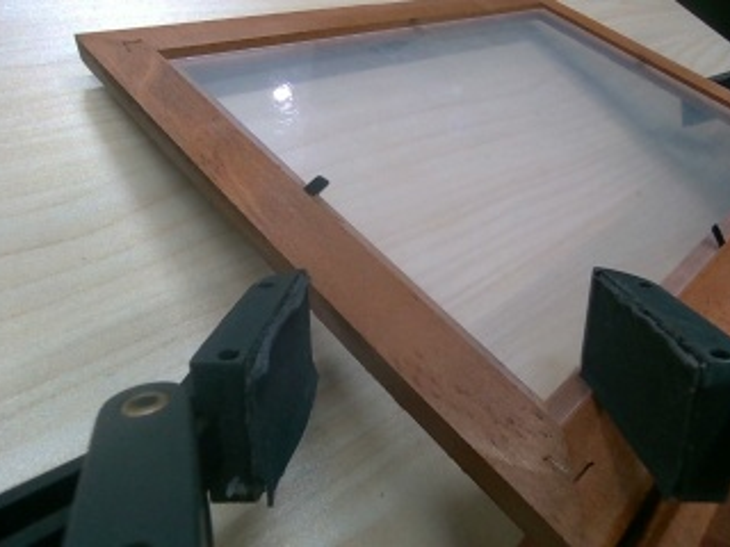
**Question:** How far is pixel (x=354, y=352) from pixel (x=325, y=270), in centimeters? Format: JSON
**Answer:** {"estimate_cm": 1.8}

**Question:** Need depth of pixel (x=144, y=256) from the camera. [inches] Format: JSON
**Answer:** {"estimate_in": 5.5}

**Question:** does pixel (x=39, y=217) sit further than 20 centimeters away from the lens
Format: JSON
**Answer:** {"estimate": false}

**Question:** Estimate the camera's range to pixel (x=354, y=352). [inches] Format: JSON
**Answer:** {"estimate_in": 3.7}

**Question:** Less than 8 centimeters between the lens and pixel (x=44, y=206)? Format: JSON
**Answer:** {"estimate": false}

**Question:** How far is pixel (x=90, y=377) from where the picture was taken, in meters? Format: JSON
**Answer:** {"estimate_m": 0.118}

